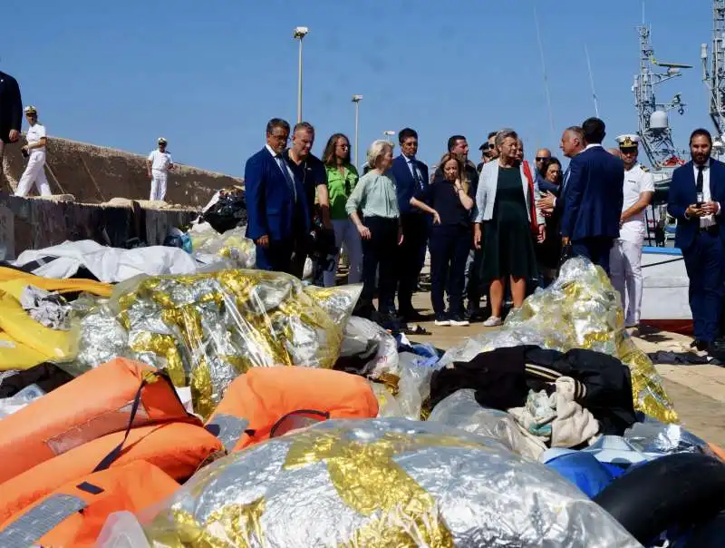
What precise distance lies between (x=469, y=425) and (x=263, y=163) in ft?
12.6

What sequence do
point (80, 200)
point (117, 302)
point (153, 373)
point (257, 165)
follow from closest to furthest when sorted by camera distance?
point (153, 373) < point (117, 302) < point (257, 165) < point (80, 200)

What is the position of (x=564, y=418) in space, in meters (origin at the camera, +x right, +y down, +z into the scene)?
(0.73, 0.52, 3.52)

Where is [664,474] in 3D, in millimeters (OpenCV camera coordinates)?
(803, 534, 2596)

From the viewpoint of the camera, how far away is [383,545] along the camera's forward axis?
6.98 ft

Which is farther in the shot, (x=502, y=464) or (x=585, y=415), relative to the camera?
(x=585, y=415)

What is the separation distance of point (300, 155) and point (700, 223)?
3.25 metres

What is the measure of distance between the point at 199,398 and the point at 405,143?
5.75 m

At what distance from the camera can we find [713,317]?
7816mm

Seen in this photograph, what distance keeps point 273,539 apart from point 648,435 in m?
1.94

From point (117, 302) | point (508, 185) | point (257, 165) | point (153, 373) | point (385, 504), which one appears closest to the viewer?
point (385, 504)

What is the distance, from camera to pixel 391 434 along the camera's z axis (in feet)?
8.10

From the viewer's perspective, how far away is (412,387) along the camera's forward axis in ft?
14.3

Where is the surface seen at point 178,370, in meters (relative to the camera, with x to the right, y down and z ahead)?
(-0.79, 0.41, 4.18)

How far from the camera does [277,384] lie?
3.56 m

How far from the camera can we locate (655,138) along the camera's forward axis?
165ft

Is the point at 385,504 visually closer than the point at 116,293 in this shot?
Yes

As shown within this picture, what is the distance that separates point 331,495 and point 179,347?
86.2 inches

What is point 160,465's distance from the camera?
296 centimetres

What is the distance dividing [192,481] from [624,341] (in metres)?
3.14

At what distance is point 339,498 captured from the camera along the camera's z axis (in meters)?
2.20

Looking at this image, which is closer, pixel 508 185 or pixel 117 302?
pixel 117 302

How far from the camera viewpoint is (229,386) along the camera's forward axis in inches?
152
